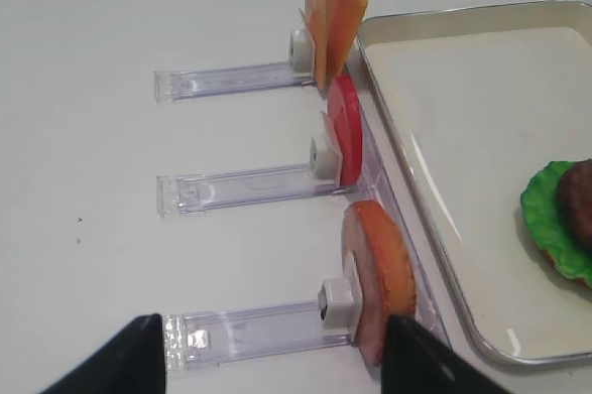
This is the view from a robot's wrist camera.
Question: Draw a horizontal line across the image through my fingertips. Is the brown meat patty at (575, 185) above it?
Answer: yes

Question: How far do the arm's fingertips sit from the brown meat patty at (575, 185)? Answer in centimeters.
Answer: roughly 29 centimeters

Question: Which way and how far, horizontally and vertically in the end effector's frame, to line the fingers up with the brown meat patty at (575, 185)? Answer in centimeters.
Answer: 20 centimeters right, 3 centimeters down

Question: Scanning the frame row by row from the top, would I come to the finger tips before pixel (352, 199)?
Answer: no

